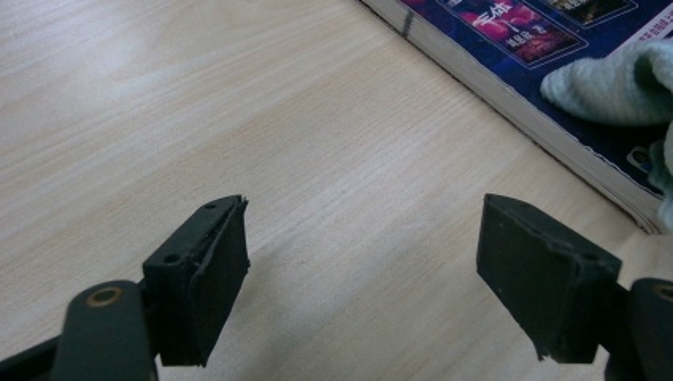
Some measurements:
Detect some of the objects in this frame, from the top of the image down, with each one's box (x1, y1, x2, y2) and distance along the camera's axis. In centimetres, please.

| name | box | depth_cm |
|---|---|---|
| dark blue book | [360, 0, 673, 233] | 15.4 |
| light blue cloth | [541, 40, 673, 229] | 11.9 |

